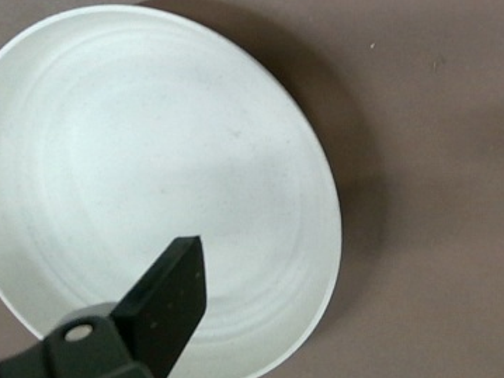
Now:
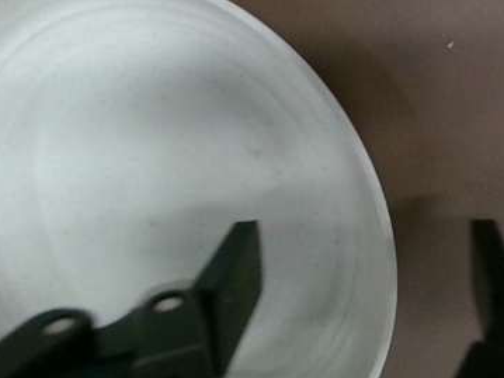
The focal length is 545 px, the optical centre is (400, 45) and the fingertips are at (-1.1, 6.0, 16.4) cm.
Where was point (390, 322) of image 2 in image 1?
[337, 263]
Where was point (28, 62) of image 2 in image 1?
[58, 76]
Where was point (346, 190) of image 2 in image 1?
[304, 157]
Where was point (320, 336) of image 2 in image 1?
[288, 271]
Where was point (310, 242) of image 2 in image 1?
[282, 196]
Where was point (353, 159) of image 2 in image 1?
[306, 135]
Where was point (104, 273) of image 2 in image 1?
[130, 231]
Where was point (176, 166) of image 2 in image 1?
[177, 148]
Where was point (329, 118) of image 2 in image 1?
[286, 106]
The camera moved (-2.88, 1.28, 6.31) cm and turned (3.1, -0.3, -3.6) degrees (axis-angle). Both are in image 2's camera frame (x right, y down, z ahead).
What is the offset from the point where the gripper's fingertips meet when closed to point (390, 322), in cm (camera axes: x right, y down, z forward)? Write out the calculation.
In image 1: (337, 263)
Lens distortion: small
With the camera's turn undone = (337, 263) rotated by (-3.1, 0.3, 3.6) degrees = (324, 293)
Parallax in x = 324 - 390 = -66 px
Pixels from centre = 324 - 400 = -76 px
Depth = (focal length * move right - pixels from centre * move ahead) / parallax = (545 * (-2.88) - (-76) * 6.31) / (-66) = (-1569.6 - (-479.56)) / (-66) = -1090.04 / (-66) = 16.5 cm
Right of the camera = (x - centre x) * depth / focal length = (390 - 400) * 16.5 / 545 = -0.3 cm
Down from the camera = (y - centre y) * depth / focal length = (322 - 45) * 16.5 / 545 = 8.4 cm
From the fingertips = (right, down, depth) - fingertips = (-0.3, 8.4, 16.5) - (-1.1, 6.0, 16.4) = (0.8, 2.4, 0.1) cm
Would closing now pinch that exact spot? no
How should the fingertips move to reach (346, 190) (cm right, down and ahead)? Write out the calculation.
In image 1: (304, 157)
Lens distortion: small
With the camera's turn undone = (304, 157) rotated by (-3.1, 0.3, 3.6) degrees = (298, 182)
Parallax in x = 298 - 346 = -48 px
Pixels from centre = 298 - 400 = -102 px
Depth = (focal length * move right - pixels from centre * move ahead) / parallax = (545 * (-2.88) - (-102) * 6.31) / (-48) = (-1569.6 - (-643.62)) / (-48) = -925.98 / (-48) = 19.3 cm
Right of the camera = (x - centre x) * depth / focal length = (346 - 400) * 19.3 / 545 = -1.9 cm
Down from the camera = (y - centre y) * depth / focal length = (190 - 45) * 19.3 / 545 = 5.1 cm
From the fingertips = (right, down, depth) - fingertips = (-1.9, 5.1, 19.3) - (-1.1, 6.0, 16.4) = (-0.8, -0.9, 2.9) cm
Would closing now pinch that exact spot? no
